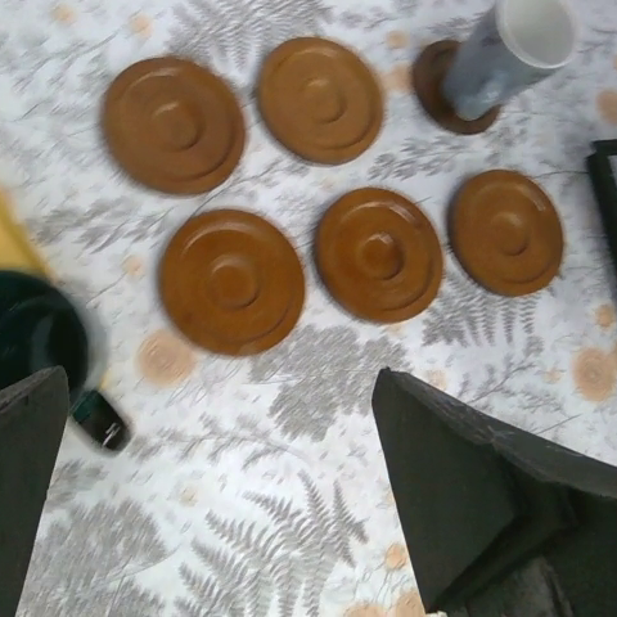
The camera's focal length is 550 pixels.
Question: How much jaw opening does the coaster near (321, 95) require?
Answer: Close to 108 mm.

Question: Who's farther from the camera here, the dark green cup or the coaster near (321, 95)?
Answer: The coaster sits farther back.

